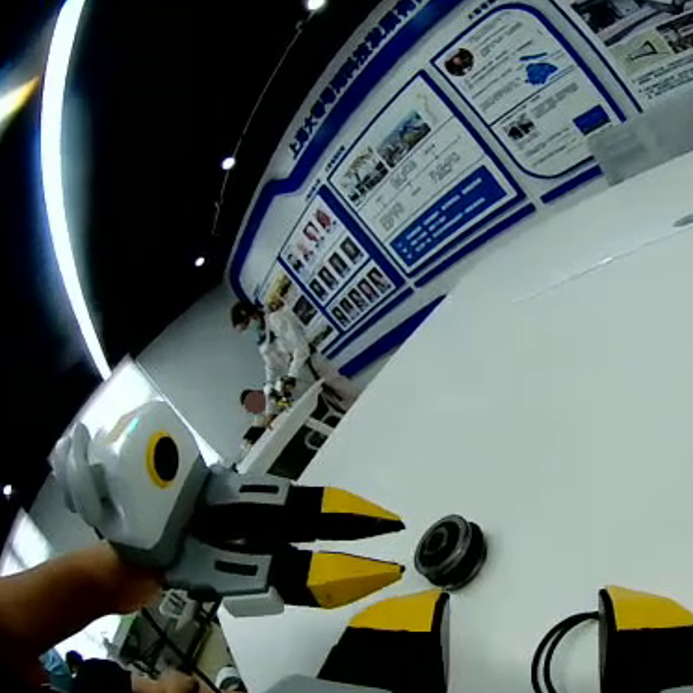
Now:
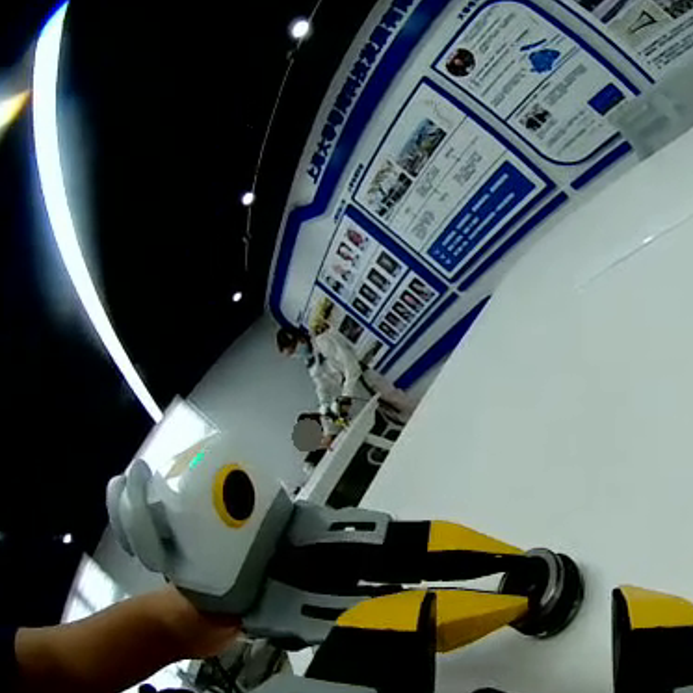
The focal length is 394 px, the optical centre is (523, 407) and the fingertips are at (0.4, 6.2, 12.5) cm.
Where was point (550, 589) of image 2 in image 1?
[456, 550]
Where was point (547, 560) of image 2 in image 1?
[459, 525]
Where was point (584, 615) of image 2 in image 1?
[485, 579]
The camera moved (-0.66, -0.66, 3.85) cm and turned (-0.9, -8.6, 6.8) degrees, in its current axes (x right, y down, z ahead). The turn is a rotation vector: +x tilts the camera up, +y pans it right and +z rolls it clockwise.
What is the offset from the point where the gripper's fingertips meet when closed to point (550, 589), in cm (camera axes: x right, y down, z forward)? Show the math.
Match in image 1: (456, 550)
Lens distortion: too large to triangulate
Depth ≈ 15.8 cm
Right of the camera ≈ 1.1 cm
Down from the camera ≈ 7.9 cm
From the fingertips = (right, down, depth) - fingertips = (1.1, 7.9, 15.8) - (0.4, 6.2, 12.5) = (0.7, 1.7, 3.3) cm
Between the fingers? no
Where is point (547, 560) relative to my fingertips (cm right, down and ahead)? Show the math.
Match in image 1: (459, 525)
Lens distortion: small
Corrected for the turn = (459, 525) rotated by (0.9, 8.6, -6.8) degrees = (532, 520)
Disparity in y = 520 - 560 = -40 px
Pixels from centre = 520 - 407 = 113 px
Depth = (focal length * move down - pixels from centre * move ahead) / disparity = (394 * (-0.66) - 113 * 3.85) / (-40) = (-260.04 - 435.05) / (-40) = -695.09 / (-40) = 17.4 cm
Right of the camera ≈ 1.1 cm
Down from the camera ≈ 7.1 cm
From the fingertips = (right, down, depth) - fingertips = (1.1, 7.1, 17.4) - (0.4, 6.2, 12.5) = (0.7, 0.9, 4.9) cm
Between the fingers? no
